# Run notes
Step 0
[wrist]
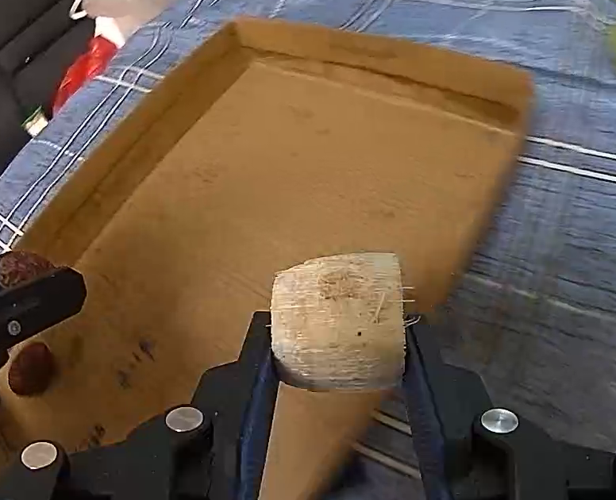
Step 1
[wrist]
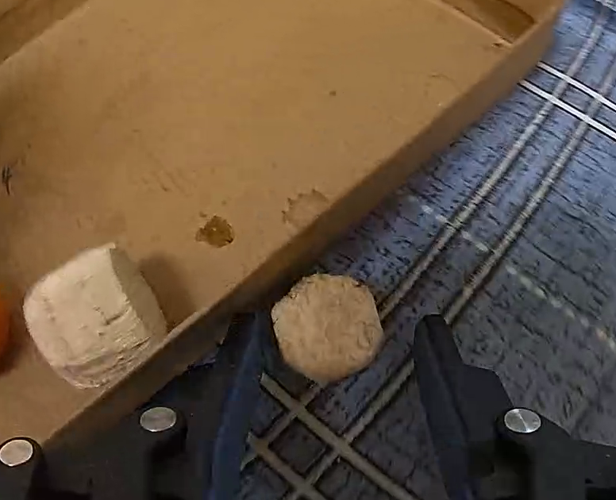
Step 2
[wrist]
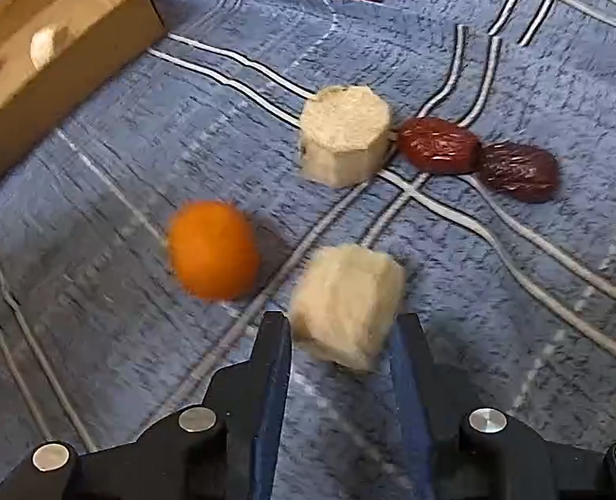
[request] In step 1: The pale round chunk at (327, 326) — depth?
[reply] 113 mm.
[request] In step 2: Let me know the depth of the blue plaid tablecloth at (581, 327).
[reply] 125 mm.
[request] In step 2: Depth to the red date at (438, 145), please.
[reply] 155 mm.
